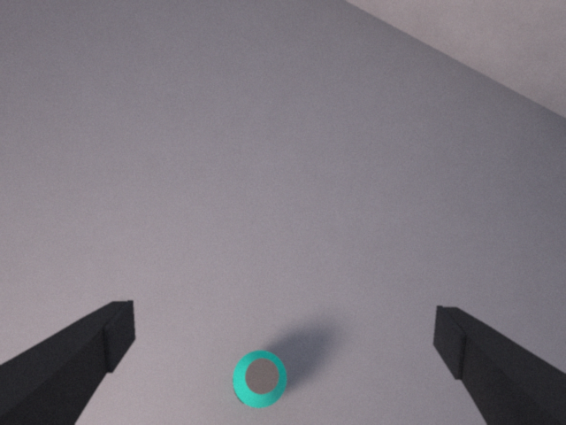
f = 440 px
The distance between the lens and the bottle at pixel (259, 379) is 38.7 centimeters.
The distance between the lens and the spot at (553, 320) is 57.0 centimeters.
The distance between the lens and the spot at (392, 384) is 51.8 centimeters.
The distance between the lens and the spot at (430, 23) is 71.7 centimeters.
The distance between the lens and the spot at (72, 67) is 65.6 centimeters.
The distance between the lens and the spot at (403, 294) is 56.4 centimeters.
